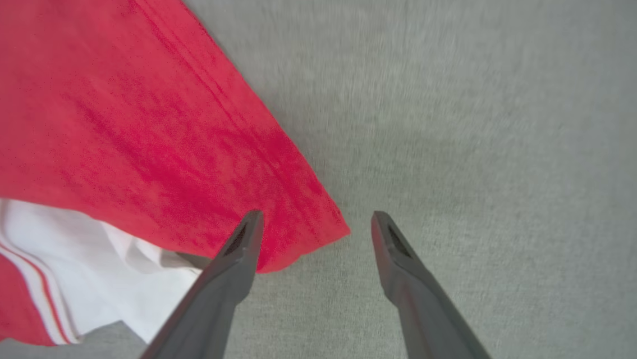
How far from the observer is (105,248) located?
0.132 m

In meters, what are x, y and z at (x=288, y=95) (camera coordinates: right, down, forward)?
(-0.015, -0.043, 0.138)

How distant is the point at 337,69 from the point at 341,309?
0.438 feet

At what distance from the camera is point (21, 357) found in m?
0.159

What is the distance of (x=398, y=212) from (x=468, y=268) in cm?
5.6

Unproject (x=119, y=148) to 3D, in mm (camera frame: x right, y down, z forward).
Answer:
(-96, -15, 129)

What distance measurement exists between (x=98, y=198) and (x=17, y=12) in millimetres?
96

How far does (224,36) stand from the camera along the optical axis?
131mm

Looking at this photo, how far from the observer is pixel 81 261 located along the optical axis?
0.421 feet

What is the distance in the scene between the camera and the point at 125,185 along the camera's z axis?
0.431ft

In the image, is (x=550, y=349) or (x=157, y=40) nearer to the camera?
(x=157, y=40)

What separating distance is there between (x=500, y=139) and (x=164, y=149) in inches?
6.98

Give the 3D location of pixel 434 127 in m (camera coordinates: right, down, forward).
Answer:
(0.061, -0.028, 0.147)

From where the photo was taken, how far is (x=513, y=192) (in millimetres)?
158

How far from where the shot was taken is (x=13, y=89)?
0.120 m

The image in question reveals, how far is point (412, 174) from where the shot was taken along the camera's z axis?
0.493ft

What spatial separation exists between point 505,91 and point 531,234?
0.085 m

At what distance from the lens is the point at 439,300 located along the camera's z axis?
0.068m

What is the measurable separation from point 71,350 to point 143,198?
0.116m
